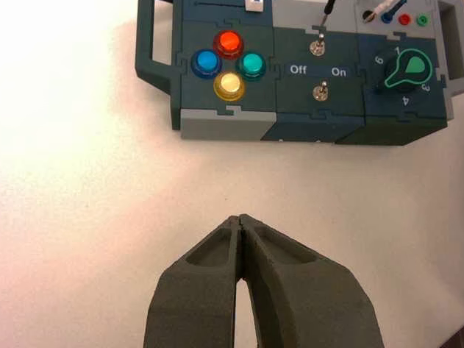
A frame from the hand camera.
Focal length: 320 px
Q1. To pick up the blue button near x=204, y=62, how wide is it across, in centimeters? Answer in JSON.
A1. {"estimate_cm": 3.0}

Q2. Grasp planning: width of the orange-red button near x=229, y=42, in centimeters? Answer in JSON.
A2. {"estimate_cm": 3.1}

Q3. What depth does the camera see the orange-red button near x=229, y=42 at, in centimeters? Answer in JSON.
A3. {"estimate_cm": 33.0}

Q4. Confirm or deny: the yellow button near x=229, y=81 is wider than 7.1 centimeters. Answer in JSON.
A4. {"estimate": false}

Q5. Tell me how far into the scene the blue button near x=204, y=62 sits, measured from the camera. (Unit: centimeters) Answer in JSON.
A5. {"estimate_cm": 32.4}

